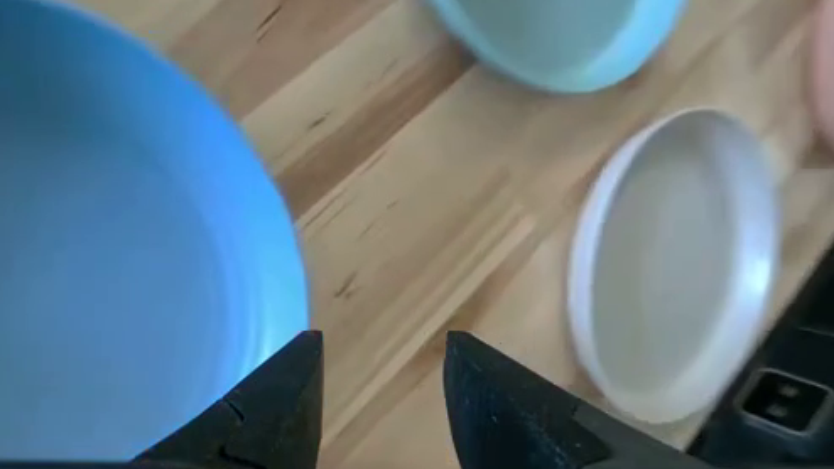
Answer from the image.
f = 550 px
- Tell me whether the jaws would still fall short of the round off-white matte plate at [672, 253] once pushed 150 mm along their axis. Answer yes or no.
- yes
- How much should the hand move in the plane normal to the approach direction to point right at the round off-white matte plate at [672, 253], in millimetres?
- right: 197 mm / down: 57 mm
